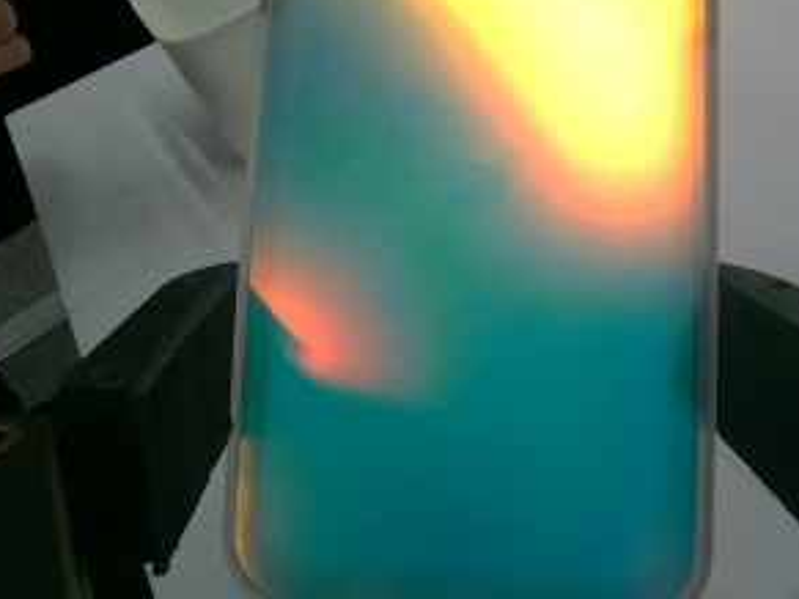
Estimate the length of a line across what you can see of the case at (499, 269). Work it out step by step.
Actual size ≈ 6.5 cm
Edge pixels: (242, 269), (715, 269)
Size in the image = 715 − 242 = 473 px
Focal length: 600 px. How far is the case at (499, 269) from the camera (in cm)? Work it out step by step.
Depth = focal length × actual size / size in the image = 600 × 6.5 / 473 = 8.2 cm
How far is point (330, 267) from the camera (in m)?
0.08
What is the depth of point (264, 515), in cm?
8.1
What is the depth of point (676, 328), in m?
0.08
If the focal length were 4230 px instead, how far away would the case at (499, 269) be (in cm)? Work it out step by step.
Depth = focal length × actual size / size in the image = 4230 × 6.5 / 473 = 58.1 cm
